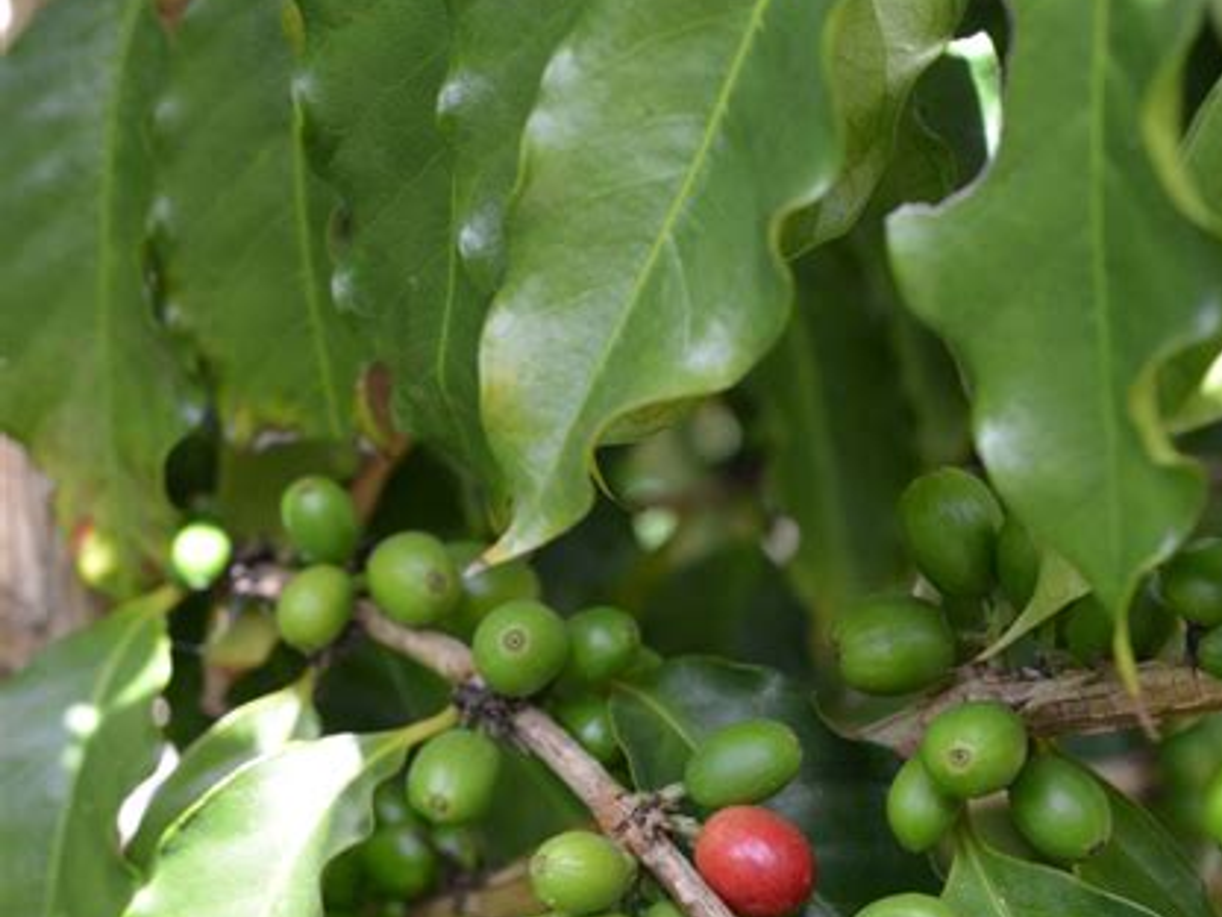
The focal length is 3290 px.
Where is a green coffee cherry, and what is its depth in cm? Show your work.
Location: (894, 645)
Edges: (835, 648), (956, 642)
Apparent size = √((956 - 835)² + (648 - 642)²) = 121 px
True size ≈ 1.7 cm
Depth = focal length · true size / apparent size = 3290 · 1.7 / 121 = 46.2 cm
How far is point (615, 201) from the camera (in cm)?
40.4
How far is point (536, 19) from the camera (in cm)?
43.0
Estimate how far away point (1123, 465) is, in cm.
36.4
